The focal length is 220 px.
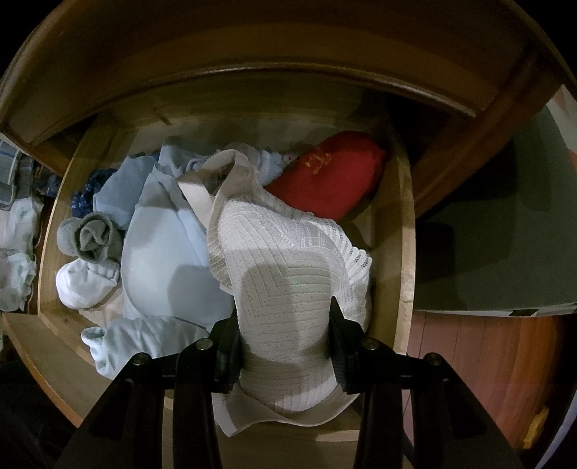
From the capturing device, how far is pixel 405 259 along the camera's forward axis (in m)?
0.134

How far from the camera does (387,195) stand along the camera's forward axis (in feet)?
0.551

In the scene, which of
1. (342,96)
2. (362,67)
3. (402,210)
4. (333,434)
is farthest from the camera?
(342,96)

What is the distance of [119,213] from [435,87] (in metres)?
0.261

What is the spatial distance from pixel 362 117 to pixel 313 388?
0.259 m

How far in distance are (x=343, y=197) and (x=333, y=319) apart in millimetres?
105

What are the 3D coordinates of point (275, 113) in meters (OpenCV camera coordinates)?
(-0.015, -0.160, 0.232)

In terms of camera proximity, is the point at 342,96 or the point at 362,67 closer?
the point at 362,67

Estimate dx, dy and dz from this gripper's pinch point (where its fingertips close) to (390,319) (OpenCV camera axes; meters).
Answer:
(0.070, 0.014, 0.008)

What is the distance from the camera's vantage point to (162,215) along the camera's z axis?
15.8 centimetres

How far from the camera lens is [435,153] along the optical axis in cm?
11.4

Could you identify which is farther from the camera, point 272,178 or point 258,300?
point 272,178

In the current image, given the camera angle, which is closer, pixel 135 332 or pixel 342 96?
pixel 135 332

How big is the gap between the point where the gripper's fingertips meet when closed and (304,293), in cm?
3.1

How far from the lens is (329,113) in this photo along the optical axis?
8.63 inches

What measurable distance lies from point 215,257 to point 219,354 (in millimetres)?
61

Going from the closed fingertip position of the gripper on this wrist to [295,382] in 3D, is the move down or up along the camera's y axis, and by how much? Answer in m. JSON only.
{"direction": "down", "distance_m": 0.030}

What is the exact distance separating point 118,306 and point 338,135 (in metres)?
0.299

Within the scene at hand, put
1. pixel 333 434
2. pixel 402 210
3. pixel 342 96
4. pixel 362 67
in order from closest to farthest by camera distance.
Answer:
pixel 362 67 → pixel 333 434 → pixel 402 210 → pixel 342 96

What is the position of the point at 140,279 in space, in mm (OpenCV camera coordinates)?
(-123, 27, 154)

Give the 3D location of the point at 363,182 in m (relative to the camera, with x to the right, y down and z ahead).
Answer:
(0.063, -0.054, 0.172)

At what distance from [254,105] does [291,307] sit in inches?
9.12

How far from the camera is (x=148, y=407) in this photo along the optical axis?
0.153ft

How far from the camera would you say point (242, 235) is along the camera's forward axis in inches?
4.24

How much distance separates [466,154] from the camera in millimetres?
89

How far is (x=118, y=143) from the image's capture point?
23.9 centimetres

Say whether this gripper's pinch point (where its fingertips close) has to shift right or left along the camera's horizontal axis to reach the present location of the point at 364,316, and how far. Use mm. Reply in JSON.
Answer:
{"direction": "right", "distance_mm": 56}
